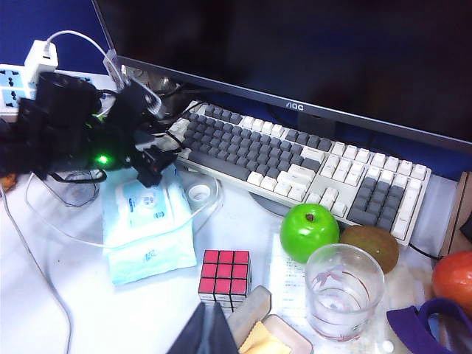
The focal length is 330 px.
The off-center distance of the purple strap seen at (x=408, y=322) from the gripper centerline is 17.9 centimeters right.
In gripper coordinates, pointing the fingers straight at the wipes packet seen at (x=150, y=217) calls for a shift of 12.9 centimeters left and 22.6 centimeters down.
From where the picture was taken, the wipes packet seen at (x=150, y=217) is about 48.8 centimeters away.
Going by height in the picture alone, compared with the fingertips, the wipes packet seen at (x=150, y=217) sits higher.
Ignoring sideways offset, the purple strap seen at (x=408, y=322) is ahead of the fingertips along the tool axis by 15.8 centimeters.
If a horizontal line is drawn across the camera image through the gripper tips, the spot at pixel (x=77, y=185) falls above it.
